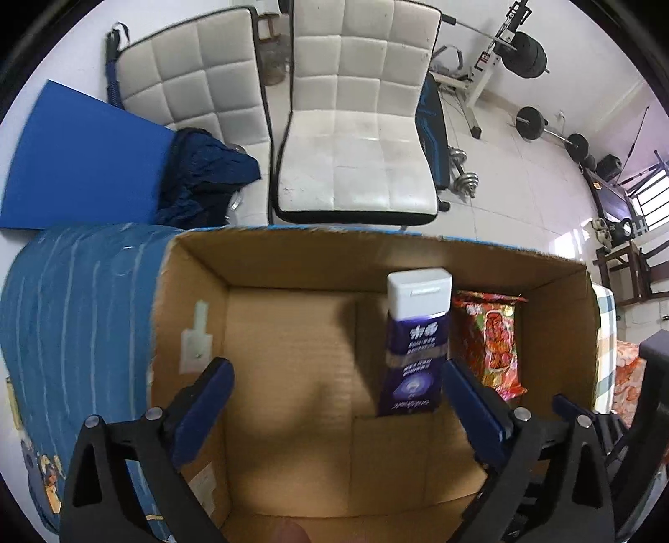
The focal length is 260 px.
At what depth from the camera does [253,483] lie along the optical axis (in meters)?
0.19

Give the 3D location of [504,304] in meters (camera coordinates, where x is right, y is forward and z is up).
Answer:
(0.167, 0.215, -0.021)

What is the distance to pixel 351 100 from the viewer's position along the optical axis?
648 millimetres

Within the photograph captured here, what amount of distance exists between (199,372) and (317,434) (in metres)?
0.12

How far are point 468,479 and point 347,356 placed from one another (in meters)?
0.22

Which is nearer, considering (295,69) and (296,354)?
(296,354)

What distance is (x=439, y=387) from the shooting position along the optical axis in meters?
0.21

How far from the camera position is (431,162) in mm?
1035

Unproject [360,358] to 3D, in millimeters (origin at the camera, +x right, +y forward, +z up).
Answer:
(22, 226, -68)

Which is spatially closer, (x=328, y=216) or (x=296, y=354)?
(x=296, y=354)

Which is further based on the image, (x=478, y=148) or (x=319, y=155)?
(x=478, y=148)

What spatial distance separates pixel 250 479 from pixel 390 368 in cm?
18.0

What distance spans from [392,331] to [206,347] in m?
0.14

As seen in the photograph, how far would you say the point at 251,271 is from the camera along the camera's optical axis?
187mm

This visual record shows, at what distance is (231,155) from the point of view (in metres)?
0.57

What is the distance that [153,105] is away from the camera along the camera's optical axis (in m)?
0.42

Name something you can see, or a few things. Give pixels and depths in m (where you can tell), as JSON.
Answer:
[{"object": "white cap", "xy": [420, 295], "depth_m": 0.162}, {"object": "blue panel", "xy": [80, 159]}, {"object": "dark blue garment", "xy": [201, 176], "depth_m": 0.518}, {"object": "cardboard box", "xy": [293, 267], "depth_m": 0.180}, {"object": "bench", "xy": [433, 132], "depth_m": 1.045}, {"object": "red flowered snack packet", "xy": [491, 338], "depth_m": 0.200}]

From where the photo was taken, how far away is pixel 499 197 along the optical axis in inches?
46.07
